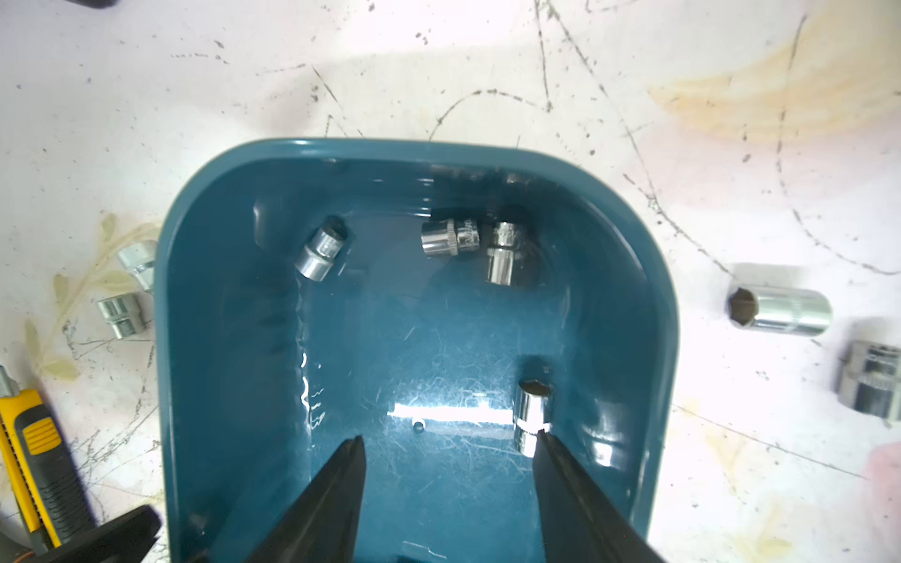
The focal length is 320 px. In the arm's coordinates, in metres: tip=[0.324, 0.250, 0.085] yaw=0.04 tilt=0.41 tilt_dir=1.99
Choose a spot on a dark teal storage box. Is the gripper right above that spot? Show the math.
Dark teal storage box: at (298, 364)
Spot straight below the gripper: (468, 371)
Error right in the picture ≈ -0.092 m
Error up in the picture ≈ -0.001 m
Picture right, in the arm's axes = (cos(yaw), sin(yaw)) = (cos(0.04), sin(0.04)) = (0.999, 0.040)
Picture up, in the arm's axes = (-sin(yaw), cos(yaw)) = (-0.040, 0.999)
Move = error right · picture right + error up · picture up = -0.092 · (0.999, 0.040) + (-0.001) · (-0.040, 0.999) = (-0.092, -0.005) m
Target = tip + move = (0.324, 0.250) + (-0.092, -0.005) = (0.232, 0.245) m
Length of the move = √((-0.092)² + (-0.005)²) = 0.092 m
Lined up (within 0.02 m)? 0.092 ≥ 0.02, so no
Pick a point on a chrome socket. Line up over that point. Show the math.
Chrome socket: at (120, 309)
Spot straight below the gripper: (468, 371)
Error right in the picture ≈ -0.202 m
Error up in the picture ≈ 0.023 m
Picture right, in the arm's axes = (cos(yaw), sin(yaw)) = (cos(0.04), sin(0.04)) = (0.999, 0.040)
Picture up, in the arm's axes = (-sin(yaw), cos(yaw)) = (-0.040, 0.999)
Move = error right · picture right + error up · picture up = -0.202 · (0.999, 0.040) + 0.023 · (-0.040, 0.999) = (-0.203, 0.015) m
Target = tip + move = (0.324, 0.250) + (-0.203, 0.015) = (0.121, 0.265) m
Length of the move = √((-0.203)² + 0.015²) = 0.204 m
Already lined up (within 0.02 m)? 0.204 ≥ 0.02, so no
